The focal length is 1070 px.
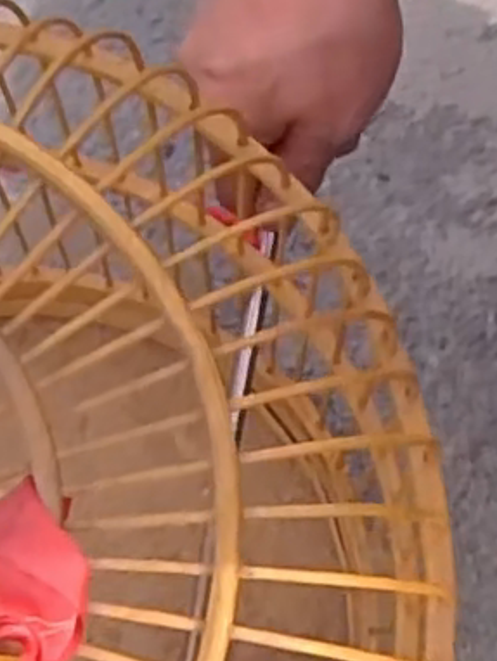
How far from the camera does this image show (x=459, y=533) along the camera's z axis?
1.896 ft

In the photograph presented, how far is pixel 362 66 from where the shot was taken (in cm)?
36.3

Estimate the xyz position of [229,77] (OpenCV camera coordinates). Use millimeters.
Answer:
(-7, -88, 374)

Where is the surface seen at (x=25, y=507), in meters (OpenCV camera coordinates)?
(-0.047, 0.037, 0.225)

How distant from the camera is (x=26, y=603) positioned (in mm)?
213

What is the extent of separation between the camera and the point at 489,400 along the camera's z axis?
597mm

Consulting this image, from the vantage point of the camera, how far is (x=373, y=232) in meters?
0.633

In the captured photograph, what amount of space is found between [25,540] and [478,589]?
15.48 inches

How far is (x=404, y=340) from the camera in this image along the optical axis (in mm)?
613

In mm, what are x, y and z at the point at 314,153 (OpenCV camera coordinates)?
(24, -65, 393)

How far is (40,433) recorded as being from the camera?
9.24 inches

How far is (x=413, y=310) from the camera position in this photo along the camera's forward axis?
2.013 feet

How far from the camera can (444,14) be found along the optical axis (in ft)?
2.291
